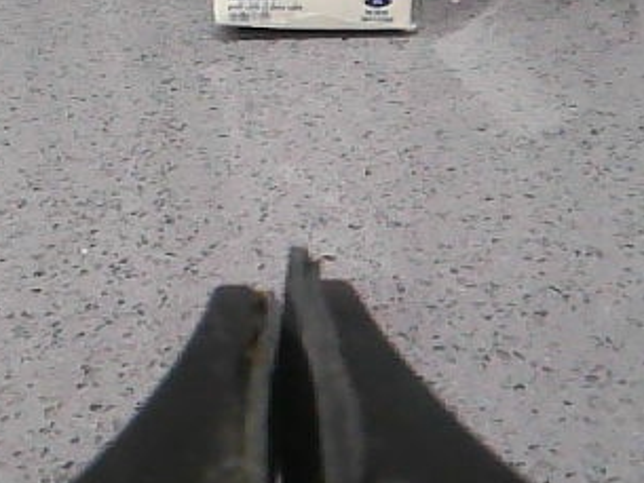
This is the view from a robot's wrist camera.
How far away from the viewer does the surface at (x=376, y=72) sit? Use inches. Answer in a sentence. The camera sees the surface at (x=376, y=72) at a depth of 14.0 in.
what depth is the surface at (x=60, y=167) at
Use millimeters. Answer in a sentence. The camera is separated from the surface at (x=60, y=167) by 307 mm.
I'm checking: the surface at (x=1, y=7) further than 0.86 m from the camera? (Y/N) N
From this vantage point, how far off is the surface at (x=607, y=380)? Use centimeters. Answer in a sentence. The surface at (x=607, y=380) appears at a camera distance of 22.4 cm.
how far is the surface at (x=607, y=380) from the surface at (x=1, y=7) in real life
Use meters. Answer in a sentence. The surface at (x=1, y=7) and the surface at (x=607, y=380) are 0.307 m apart.
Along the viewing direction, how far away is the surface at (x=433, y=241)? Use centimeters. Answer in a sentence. In this image, the depth of the surface at (x=433, y=241) is roughly 26.8 cm.
